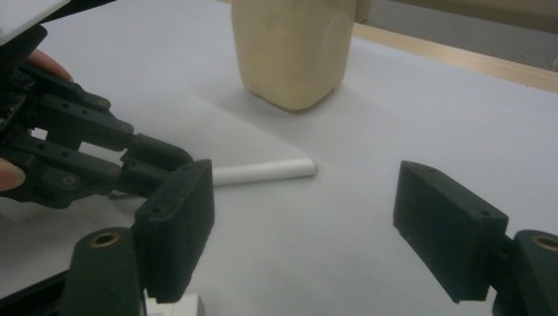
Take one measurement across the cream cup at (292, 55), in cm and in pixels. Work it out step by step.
Physical span ≈ 9.9 cm
Endpoints: (237, 55), (348, 55)
Span in the image = 348 - 237 = 111 px
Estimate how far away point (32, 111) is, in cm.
16.1
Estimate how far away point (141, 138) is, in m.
0.187
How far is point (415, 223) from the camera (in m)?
0.089
